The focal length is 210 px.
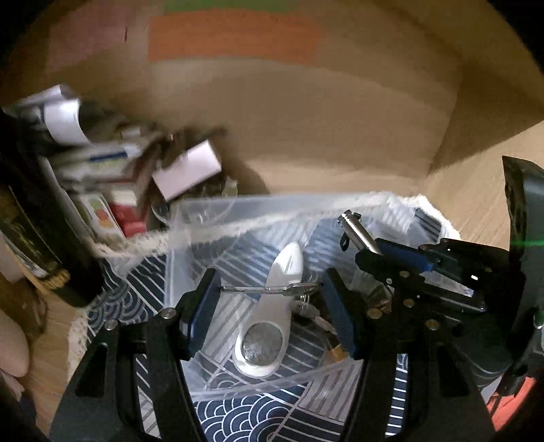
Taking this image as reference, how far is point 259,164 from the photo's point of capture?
29.6cm

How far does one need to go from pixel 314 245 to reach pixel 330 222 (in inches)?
2.03

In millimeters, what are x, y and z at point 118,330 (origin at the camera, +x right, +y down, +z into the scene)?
(-63, 45, 60)

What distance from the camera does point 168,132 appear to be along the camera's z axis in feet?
0.75

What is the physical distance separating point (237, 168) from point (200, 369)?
10.03 inches

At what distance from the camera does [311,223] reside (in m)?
0.28

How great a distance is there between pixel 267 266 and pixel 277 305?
69 millimetres

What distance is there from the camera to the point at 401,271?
0.401 feet

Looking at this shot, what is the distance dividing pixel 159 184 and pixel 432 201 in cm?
49.8

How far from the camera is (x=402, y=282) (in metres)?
0.11

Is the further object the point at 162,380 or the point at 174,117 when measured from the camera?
the point at 174,117

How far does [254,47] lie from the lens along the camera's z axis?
7.03 inches

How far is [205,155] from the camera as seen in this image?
19.7 centimetres

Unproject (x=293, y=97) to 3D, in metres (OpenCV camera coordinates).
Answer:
(0.028, -0.157, 0.234)

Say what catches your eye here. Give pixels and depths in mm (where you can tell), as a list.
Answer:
- white magnifier (270, 326): 142 mm
- clear plastic bin (235, 384)
- thin metal key (265, 290)
- dark wine bottle (37, 221)

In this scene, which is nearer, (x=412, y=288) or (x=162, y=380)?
(x=162, y=380)

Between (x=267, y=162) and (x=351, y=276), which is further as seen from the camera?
(x=267, y=162)

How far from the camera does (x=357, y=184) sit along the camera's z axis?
0.36 meters
